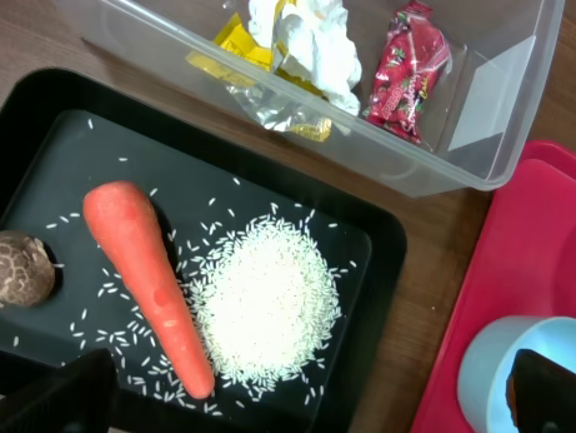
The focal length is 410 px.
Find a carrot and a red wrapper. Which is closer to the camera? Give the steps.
Carrot: pixel (118, 207), depth ≈ 24.4 cm
Red wrapper: pixel (417, 48), depth ≈ 31.8 cm
Depths: 24.4 < 31.8
Answer: carrot
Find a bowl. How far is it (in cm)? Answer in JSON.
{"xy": [559, 337], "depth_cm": 32.3}
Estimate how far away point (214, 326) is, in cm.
28.5
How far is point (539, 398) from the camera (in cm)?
8.3
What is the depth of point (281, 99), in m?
0.240
